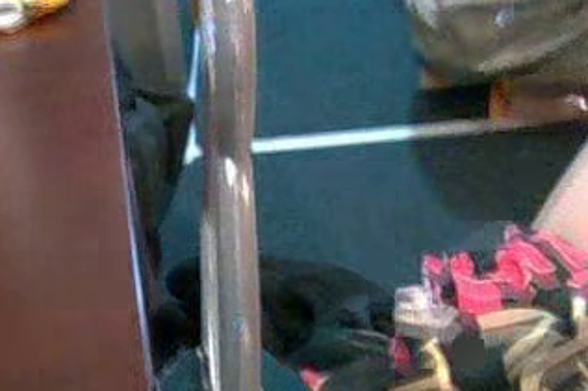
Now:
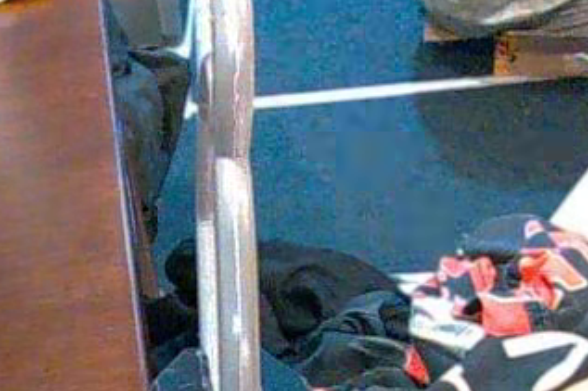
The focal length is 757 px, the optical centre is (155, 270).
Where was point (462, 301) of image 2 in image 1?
[441, 288]
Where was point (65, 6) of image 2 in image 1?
[76, 34]
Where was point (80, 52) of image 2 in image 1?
[88, 67]
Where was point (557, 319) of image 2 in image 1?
[526, 297]
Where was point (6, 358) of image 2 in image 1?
[19, 307]
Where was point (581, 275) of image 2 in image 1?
[550, 262]
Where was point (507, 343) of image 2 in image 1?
[480, 319]
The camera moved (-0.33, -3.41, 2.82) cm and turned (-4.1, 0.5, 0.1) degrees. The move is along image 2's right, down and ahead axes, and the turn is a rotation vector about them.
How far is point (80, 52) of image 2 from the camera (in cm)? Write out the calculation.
Match in image 1: (88, 67)
Lens distortion: small
Without the rotation = (88, 67) rotated by (4.1, -0.5, -0.1) degrees = (79, 8)
Parallax in y = 8 − 52 = -44 px
Pixels from centre = 8 − 270 = -262 px
Depth = (focal length × move down − pixels from centre × move ahead) / parallax = (757 × (-3.41) − (-262) × 2.82) / (-44) = (-2581.37 − (-738.84)) / (-44) = -1842.53 / (-44) = 41.9 cm
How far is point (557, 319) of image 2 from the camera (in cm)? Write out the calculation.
Match in image 1: (526, 297)
Lens distortion: small
Without the rotation = (526, 297) rotated by (4.1, -0.5, -0.1) degrees = (518, 242)
Parallax in y = 242 − 319 = -77 px
Pixels from centre = 242 − 270 = -28 px
Depth = (focal length × move down − pixels from centre × move ahead) / parallax = (757 × (-3.41) − (-28) × 2.82) / (-77) = (-2581.37 − (-78.96)) / (-77) = -2502.41 / (-77) = 32.5 cm
